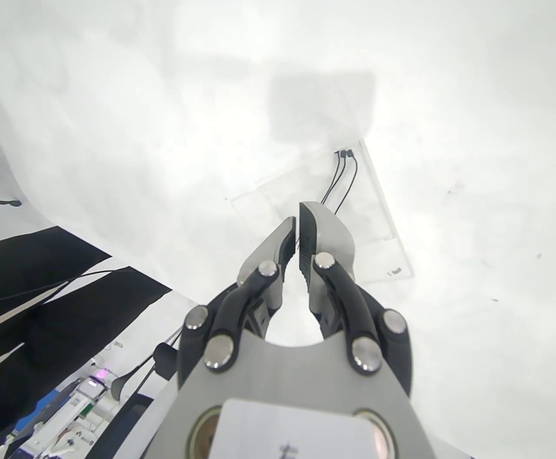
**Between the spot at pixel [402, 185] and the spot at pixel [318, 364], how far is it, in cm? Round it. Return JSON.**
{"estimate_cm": 13}

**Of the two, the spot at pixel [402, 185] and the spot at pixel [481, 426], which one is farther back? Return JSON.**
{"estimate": "spot at pixel [481, 426]"}

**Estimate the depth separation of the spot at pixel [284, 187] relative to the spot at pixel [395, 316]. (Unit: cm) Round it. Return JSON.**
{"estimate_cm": 9}

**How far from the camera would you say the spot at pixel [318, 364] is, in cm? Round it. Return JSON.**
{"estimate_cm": 6}

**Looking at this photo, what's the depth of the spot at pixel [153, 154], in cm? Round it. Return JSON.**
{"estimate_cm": 19}

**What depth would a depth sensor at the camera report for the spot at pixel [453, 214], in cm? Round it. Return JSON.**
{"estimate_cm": 14}

